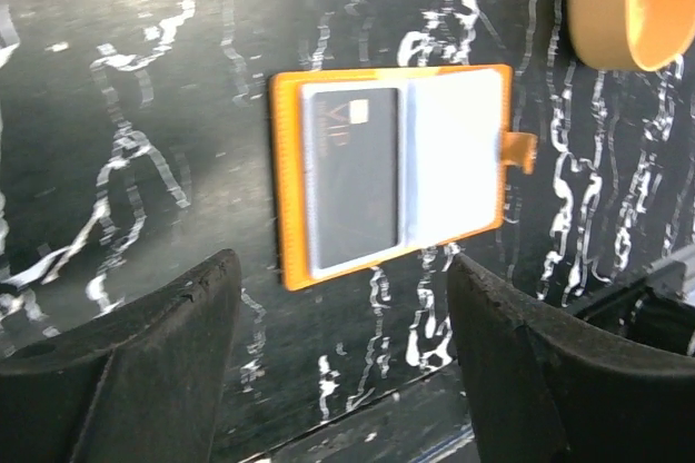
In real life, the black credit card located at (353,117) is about 3.4 inches long.
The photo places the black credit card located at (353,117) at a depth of 9.1 inches.
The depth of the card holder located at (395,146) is 9.8 inches.
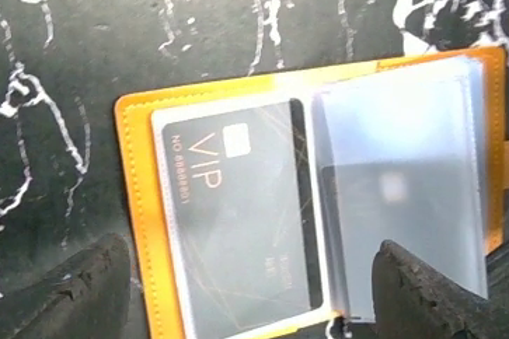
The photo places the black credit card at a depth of 8.8 inches.
